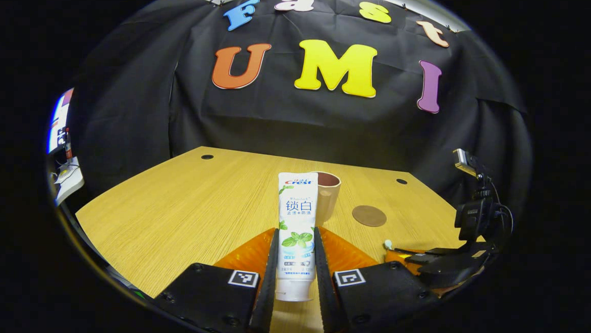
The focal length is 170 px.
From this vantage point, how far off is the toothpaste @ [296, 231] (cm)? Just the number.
12.2
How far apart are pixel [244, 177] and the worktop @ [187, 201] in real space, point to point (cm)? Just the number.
19.1
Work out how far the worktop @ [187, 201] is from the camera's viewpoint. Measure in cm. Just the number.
30.2
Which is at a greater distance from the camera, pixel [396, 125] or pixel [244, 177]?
pixel [396, 125]
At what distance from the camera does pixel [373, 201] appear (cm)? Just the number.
40.1
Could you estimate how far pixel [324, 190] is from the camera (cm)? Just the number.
27.2
